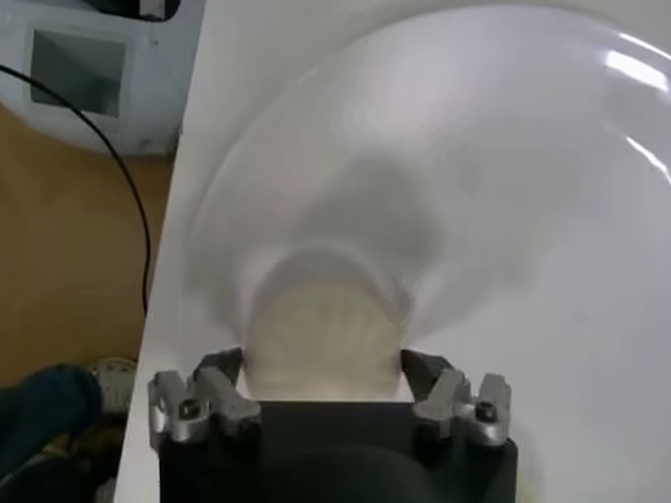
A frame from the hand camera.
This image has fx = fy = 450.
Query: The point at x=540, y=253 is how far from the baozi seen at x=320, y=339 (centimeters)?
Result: Roughly 12.5 centimeters.
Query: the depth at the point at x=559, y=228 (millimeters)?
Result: Roughly 248 millimeters.
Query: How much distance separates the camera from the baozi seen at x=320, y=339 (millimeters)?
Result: Roughly 229 millimeters.
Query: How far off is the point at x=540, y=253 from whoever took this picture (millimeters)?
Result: Roughly 248 millimeters.
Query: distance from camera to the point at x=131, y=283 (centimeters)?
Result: Roughly 102.4 centimeters.
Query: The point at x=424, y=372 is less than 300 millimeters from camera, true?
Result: Yes.
